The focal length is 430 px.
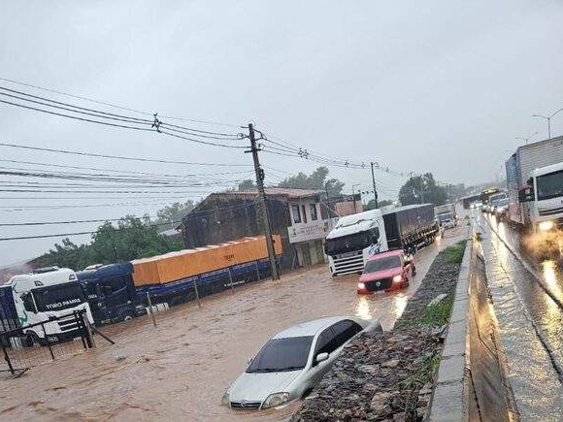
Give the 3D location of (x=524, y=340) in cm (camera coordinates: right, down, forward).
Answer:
(435, 231, 769)

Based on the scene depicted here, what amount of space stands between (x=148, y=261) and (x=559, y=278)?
23937mm

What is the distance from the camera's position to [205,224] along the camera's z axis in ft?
156

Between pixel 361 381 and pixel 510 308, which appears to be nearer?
pixel 361 381

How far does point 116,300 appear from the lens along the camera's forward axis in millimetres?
26273

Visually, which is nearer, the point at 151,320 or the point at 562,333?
the point at 562,333

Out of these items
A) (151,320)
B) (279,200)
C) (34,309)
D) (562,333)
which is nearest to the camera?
(562,333)

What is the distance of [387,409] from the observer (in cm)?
480

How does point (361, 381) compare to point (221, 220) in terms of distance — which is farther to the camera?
point (221, 220)

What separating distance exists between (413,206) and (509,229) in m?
7.68

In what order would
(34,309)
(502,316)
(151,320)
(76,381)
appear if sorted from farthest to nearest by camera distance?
(151,320) > (34,309) > (76,381) > (502,316)

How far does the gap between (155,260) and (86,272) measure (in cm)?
425

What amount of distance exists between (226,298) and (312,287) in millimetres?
6270

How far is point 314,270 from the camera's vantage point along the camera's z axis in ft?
120

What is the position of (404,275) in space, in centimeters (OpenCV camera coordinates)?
(511, 267, 1785)

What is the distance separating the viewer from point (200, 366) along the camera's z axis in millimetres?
13068

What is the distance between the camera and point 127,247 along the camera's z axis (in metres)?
39.1

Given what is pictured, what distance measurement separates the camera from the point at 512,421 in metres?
5.02

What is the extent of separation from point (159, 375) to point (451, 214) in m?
55.4

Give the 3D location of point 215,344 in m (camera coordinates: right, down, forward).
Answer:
(-2.40, 4.92, 15.67)

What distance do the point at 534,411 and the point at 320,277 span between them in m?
24.7

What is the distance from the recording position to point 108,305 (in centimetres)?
2582

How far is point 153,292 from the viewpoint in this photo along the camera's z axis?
28316 mm
